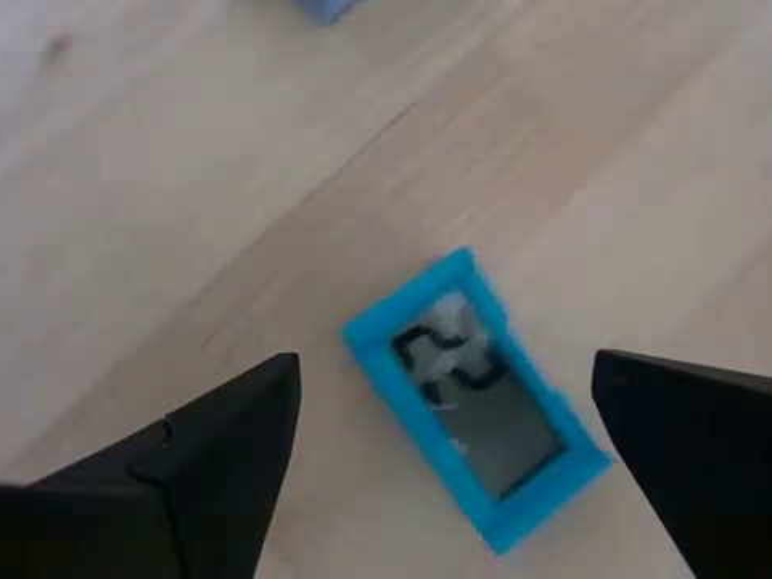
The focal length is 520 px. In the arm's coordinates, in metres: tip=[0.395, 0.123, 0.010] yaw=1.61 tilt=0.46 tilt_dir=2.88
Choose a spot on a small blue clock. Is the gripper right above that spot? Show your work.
Small blue clock: pixel (505, 443)
Where the gripper would land: (445, 372)
Gap right in the picture ~ 0.014 m
Gap up in the picture ~ -0.017 m
Picture right, in the arm's axes = (cos(yaw), sin(yaw)) = (cos(1.61), sin(1.61)) = (-0.039, 0.999)
Picture up, in the arm's axes = (-sin(yaw), cos(yaw)) = (-0.999, -0.039)
Move = gap right * picture right + gap up * picture up = 0.014 * (-0.039, 0.999) + (-0.017) * (-0.999, -0.039) = (0.016, 0.015) m
New position = tip + move = (0.395, 0.123) + (0.016, 0.015) = (0.411, 0.138) m
Distance to move = sqrt(0.016**2 + 0.015**2) = 0.022 m
Lined up (within 0.02 m)? 0.022 >= 0.02, so no
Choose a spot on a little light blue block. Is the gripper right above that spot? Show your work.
Little light blue block: pixel (509, 512)
Where the gripper would land: (445, 372)
Gap right in the picture ~ 0.015 m
Gap up in the picture ~ -0.032 m
Picture right, in the arm's axes = (cos(yaw), sin(yaw)) = (cos(1.61), sin(1.61)) = (-0.039, 0.999)
Picture up, in the arm's axes = (-sin(yaw), cos(yaw)) = (-0.999, -0.039)
Move = gap right * picture right + gap up * picture up = 0.015 * (-0.039, 0.999) + (-0.032) * (-0.999, -0.039) = (0.031, 0.016) m
New position = tip + move = (0.395, 0.123) + (0.031, 0.016) = (0.426, 0.139) m
Distance to move = sqrt(0.031**2 + 0.016**2) = 0.035 m
Lined up (within 0.02 m)? 0.035 >= 0.02, so no
